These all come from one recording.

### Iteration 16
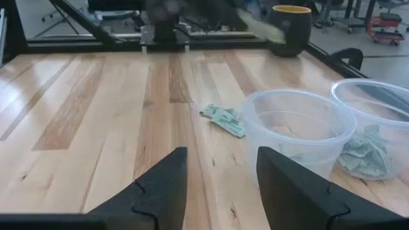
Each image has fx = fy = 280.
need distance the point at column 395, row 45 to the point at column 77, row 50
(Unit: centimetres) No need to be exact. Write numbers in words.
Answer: four hundred ten centimetres
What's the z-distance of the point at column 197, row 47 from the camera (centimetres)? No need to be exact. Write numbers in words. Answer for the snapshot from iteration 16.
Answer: seventy-three centimetres

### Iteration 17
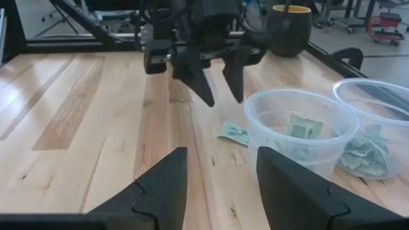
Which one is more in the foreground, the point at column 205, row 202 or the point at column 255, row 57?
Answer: the point at column 205, row 202
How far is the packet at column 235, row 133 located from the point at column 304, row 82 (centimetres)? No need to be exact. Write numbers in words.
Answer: twenty-four centimetres
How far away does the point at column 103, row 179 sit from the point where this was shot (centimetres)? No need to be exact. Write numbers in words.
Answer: thirty-one centimetres
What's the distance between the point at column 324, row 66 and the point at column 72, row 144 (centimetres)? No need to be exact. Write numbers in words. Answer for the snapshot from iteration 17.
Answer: fifty-four centimetres
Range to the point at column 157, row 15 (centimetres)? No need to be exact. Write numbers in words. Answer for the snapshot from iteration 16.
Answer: thirty-two centimetres
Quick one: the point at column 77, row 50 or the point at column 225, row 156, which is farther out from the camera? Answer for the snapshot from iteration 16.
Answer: the point at column 77, row 50
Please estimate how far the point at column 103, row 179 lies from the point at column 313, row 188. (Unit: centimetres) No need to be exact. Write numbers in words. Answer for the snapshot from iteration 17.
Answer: twenty-eight centimetres
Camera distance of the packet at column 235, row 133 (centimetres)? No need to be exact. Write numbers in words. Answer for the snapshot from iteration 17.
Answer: forty centimetres
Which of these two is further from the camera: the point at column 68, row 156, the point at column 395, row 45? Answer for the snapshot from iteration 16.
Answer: the point at column 395, row 45
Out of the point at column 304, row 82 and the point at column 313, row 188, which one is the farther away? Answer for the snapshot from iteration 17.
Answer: the point at column 304, row 82
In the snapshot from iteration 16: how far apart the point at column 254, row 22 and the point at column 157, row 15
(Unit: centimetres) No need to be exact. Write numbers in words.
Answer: twelve centimetres
